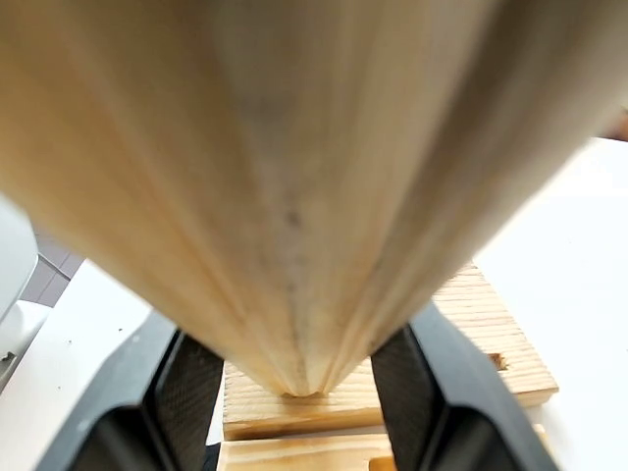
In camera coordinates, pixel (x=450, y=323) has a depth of three inches.
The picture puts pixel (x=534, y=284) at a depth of twelve inches.
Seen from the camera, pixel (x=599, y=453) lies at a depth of eight inches.
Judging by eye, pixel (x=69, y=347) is eight inches from the camera.
